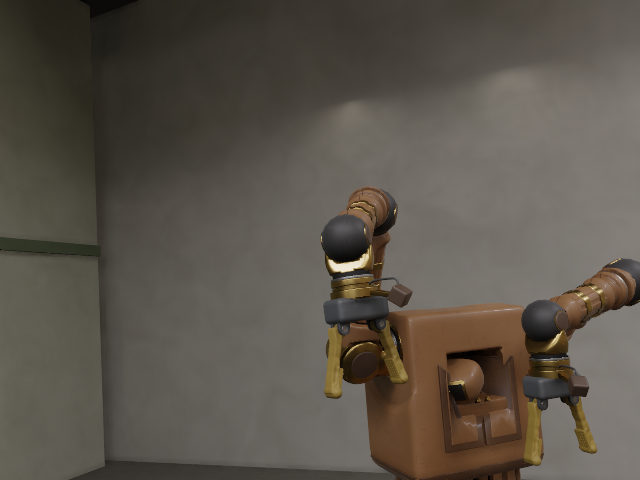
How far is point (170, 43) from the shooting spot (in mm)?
5574

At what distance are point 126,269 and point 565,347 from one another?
5199 mm

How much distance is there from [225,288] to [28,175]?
194.3 cm

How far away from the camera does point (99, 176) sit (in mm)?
5829

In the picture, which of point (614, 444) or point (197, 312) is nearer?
point (614, 444)

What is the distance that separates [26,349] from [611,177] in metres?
4.656

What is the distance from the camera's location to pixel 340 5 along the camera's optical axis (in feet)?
15.856

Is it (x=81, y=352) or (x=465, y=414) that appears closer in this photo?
(x=465, y=414)

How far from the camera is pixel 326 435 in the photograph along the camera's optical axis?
4590 mm

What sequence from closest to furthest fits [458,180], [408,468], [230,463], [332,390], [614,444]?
[332,390]
[408,468]
[614,444]
[458,180]
[230,463]

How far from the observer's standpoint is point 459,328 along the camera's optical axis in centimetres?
122.6

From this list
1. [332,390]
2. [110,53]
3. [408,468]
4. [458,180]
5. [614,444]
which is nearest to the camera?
[332,390]

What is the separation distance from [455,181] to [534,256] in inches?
31.25

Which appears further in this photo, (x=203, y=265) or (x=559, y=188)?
(x=203, y=265)

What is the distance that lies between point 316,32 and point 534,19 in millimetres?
1767

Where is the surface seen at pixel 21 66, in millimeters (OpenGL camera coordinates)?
(-2603, 1513, -4985)

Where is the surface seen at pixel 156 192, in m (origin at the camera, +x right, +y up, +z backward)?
(-1.575, 0.457, -5.505)

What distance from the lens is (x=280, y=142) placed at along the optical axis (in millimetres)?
4974

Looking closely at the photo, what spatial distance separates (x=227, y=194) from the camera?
203.25 inches

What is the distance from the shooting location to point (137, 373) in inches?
213.90

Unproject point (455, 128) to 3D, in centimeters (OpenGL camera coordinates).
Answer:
(103.0, 84.8, -434.5)

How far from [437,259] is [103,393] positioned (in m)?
3.530

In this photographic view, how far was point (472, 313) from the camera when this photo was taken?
124.6cm
